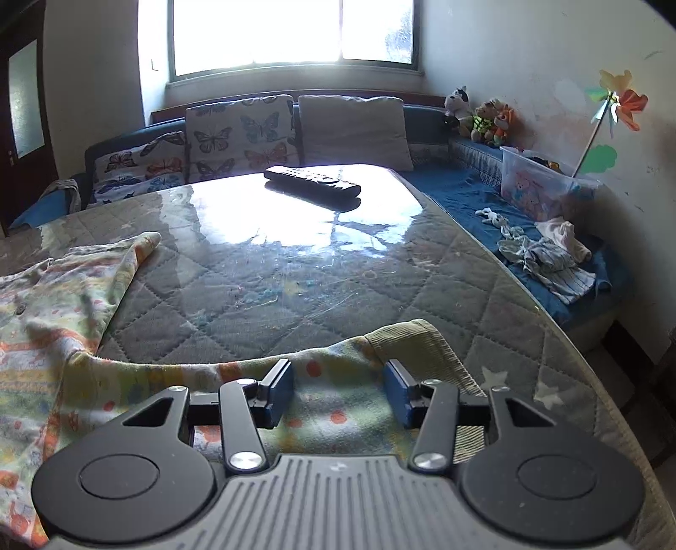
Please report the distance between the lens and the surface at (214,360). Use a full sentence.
Seen from the camera, the surface at (214,360) lies at a depth of 7.2 in.
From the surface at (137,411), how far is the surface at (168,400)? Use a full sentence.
The Euclidean distance from the surface at (137,411) to the surface at (168,400) measures 0.4 in.
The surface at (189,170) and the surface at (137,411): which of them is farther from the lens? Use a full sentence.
Seen from the camera, of the surface at (189,170) and the surface at (137,411) the further one is the surface at (189,170).
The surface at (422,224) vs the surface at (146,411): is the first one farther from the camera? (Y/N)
Y
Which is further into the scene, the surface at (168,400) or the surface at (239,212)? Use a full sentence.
Of the surface at (168,400) and the surface at (239,212), the more distant from the viewpoint is the surface at (239,212).
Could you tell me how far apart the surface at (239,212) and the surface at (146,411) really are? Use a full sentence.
The segment joining the surface at (239,212) and the surface at (146,411) has a length of 12.9 in.
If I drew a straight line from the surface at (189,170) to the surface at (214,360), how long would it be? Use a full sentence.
The surface at (189,170) and the surface at (214,360) sit about 65.1 in from each other.
